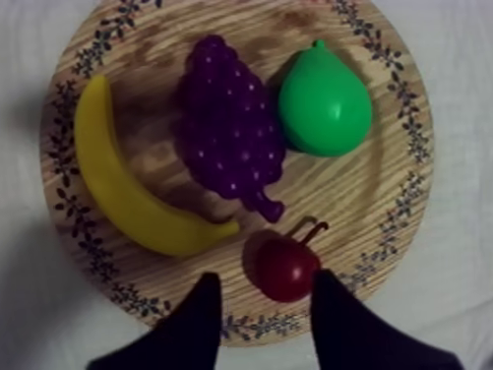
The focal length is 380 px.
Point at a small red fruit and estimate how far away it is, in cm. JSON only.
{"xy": [284, 268], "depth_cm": 27.1}
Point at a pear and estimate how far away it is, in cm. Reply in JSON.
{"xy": [324, 102], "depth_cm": 24.5}
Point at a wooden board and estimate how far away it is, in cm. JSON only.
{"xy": [377, 212], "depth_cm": 31.1}
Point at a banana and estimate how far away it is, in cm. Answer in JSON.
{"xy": [125, 187], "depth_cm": 25.1}
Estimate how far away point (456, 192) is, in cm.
33.0
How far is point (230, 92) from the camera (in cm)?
24.6
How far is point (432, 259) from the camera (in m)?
0.33
